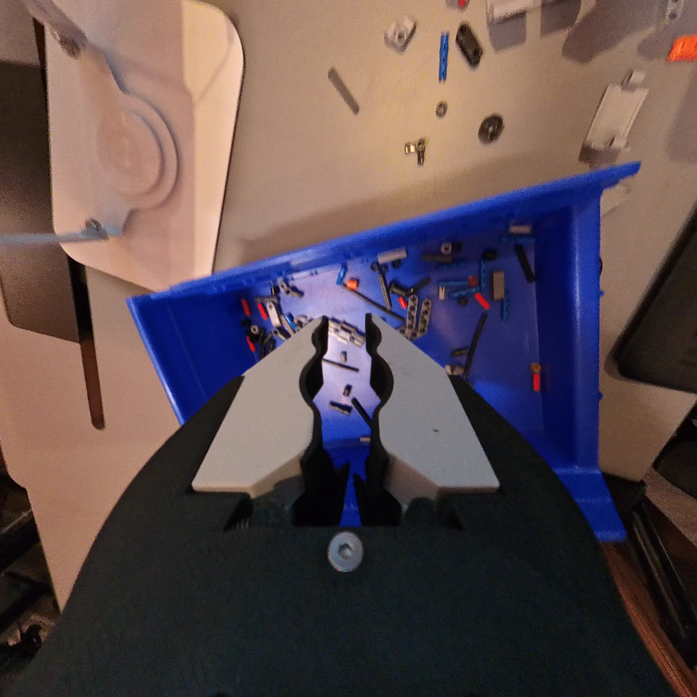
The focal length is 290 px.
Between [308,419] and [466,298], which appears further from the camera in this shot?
[466,298]

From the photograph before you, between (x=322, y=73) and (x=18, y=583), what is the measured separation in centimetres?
342.6

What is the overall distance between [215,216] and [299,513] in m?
0.252

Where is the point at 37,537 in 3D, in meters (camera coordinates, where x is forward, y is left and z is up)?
(0.615, 0.653, -0.398)

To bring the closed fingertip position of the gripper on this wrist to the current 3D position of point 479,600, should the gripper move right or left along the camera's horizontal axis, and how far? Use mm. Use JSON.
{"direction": "right", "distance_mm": 20}

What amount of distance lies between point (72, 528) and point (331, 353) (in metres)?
0.539

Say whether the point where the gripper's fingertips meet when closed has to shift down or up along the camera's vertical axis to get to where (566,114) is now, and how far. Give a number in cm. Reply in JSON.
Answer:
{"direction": "up", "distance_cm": 14.5}

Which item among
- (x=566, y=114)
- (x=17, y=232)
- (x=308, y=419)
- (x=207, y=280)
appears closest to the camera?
(x=308, y=419)

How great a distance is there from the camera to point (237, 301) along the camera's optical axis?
28.2 cm

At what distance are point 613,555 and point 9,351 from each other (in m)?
0.849

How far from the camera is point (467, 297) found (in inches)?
9.74

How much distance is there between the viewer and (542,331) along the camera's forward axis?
0.240 metres

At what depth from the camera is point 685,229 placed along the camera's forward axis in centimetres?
20.9

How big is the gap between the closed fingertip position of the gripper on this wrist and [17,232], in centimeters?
38.8

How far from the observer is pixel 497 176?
0.717 ft

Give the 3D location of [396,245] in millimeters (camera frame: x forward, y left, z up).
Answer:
(207, -34, 73)

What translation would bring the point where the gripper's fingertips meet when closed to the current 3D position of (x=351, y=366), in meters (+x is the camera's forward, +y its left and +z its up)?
(0.134, -0.003, -0.033)

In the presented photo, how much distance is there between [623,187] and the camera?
0.201 m

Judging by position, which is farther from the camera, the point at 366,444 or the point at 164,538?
the point at 366,444

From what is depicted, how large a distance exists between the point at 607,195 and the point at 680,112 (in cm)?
6.4

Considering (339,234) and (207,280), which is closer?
(207,280)

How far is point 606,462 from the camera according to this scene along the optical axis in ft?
0.900

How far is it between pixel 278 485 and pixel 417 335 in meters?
0.212

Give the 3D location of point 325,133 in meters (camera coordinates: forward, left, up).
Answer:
(0.229, 0.018, 0.168)

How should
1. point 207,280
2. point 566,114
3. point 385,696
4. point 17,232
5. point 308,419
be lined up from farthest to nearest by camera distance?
point 17,232 > point 566,114 > point 207,280 > point 308,419 > point 385,696

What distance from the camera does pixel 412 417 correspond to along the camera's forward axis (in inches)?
3.12

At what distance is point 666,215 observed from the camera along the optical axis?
0.683ft
